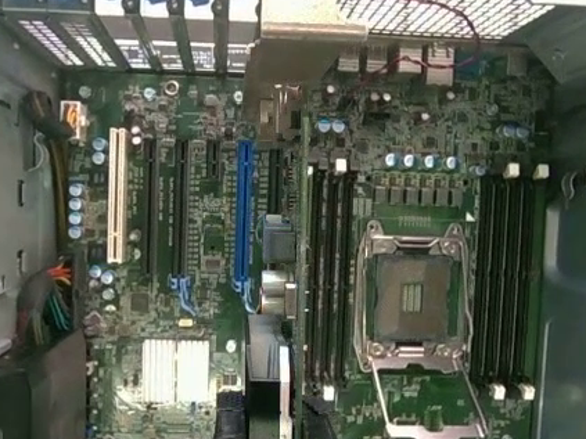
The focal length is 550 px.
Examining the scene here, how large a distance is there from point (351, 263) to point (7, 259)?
21.1 cm

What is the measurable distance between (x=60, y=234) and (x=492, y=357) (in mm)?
302

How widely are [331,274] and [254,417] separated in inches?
9.59

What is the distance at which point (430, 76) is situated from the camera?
0.345m

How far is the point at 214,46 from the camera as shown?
29.8 cm

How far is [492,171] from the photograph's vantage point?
38.1 cm

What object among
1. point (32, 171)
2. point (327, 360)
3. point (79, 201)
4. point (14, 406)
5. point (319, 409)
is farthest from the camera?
point (327, 360)

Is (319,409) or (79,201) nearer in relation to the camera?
(319,409)

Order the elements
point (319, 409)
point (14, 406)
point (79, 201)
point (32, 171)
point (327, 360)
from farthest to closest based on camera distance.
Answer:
point (327, 360), point (79, 201), point (32, 171), point (14, 406), point (319, 409)

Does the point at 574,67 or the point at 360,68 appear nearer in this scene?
the point at 574,67

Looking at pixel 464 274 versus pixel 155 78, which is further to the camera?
pixel 464 274

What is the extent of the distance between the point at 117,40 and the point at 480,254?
10.52 inches

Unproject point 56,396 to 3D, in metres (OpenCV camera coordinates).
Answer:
(-0.123, 0.093, 0.271)

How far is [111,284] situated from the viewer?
1.143 feet

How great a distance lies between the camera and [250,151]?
35.7 centimetres

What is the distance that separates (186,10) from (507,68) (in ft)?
0.697

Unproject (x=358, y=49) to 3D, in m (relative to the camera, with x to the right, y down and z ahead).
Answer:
(0.040, -0.107, 0.353)

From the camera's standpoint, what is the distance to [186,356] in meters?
0.354

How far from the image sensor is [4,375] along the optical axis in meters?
0.226

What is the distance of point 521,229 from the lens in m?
0.383

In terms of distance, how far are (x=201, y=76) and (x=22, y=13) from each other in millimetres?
131

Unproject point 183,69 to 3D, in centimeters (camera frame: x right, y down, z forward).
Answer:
(-7.0, -9.6, 34.8)

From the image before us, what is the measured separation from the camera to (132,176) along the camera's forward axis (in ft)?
1.147
